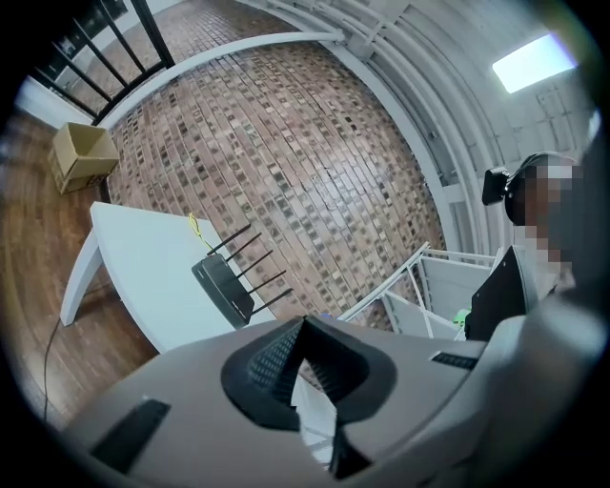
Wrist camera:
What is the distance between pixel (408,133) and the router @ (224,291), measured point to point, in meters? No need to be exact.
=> 1.83 meters
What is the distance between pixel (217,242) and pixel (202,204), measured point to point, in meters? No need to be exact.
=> 0.26 meters
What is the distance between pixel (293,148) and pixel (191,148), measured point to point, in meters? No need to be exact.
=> 0.66 meters
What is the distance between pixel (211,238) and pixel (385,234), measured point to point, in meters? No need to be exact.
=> 1.11 meters
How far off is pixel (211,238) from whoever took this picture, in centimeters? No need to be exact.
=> 63 centimeters
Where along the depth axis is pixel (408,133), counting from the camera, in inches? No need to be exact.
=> 40 inches
